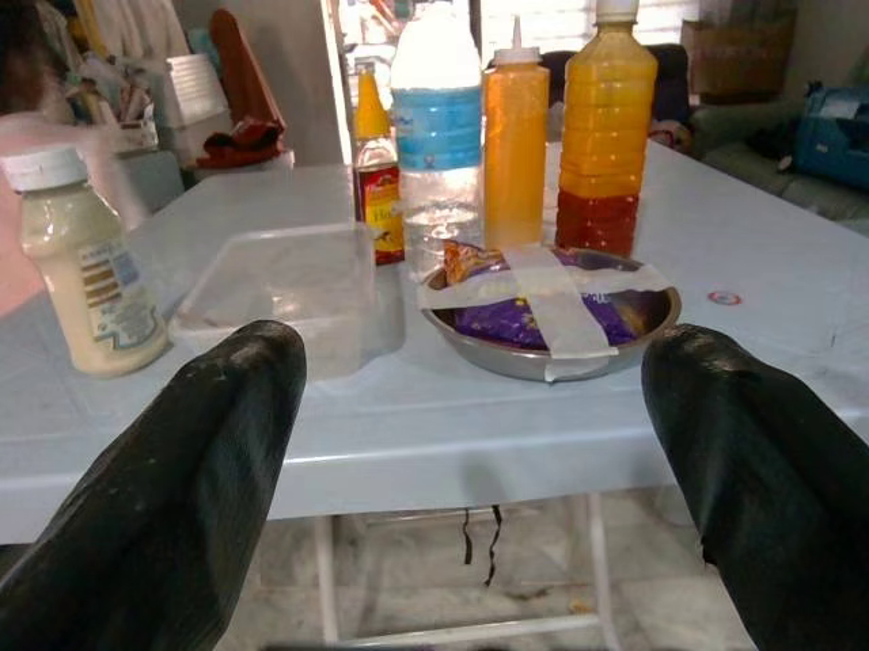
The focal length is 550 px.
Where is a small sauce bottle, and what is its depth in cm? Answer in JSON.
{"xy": [113, 326], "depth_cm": 33.9}
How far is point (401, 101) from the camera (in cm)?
39.1
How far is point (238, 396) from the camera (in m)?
0.072
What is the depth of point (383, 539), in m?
1.112
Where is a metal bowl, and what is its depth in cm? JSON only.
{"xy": [656, 308], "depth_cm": 34.4}
